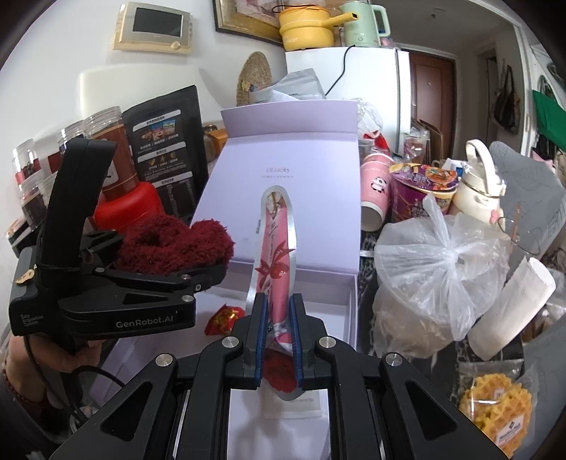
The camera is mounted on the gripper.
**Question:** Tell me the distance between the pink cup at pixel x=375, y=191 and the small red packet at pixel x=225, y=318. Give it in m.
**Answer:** Best guess: 0.311 m.

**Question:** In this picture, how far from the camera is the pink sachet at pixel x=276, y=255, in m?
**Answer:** I'd estimate 0.136 m.

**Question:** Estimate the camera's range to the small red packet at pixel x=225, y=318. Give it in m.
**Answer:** The camera is 0.217 m from the small red packet at pixel x=225, y=318.

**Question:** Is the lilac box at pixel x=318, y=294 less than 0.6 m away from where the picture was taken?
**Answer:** yes

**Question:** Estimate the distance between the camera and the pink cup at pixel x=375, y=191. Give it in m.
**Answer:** It's 0.348 m away.

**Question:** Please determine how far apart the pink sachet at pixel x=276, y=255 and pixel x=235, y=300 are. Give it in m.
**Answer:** It comes to 0.160 m.

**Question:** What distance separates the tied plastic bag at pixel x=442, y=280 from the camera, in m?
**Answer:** About 0.145 m from the camera.

